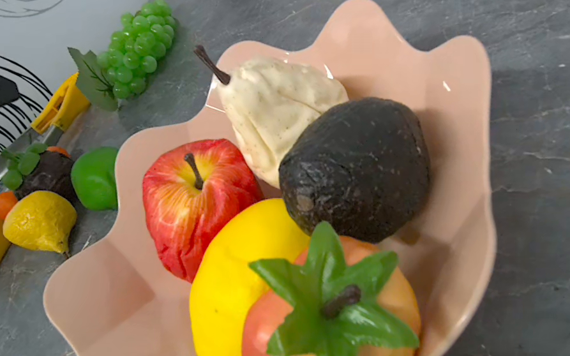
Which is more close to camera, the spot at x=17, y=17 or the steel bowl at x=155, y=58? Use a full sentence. I don't see any steel bowl in this image.
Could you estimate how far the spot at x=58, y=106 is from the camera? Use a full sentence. The distance between the camera and the spot at x=58, y=106 comes out to 62.8 centimeters.
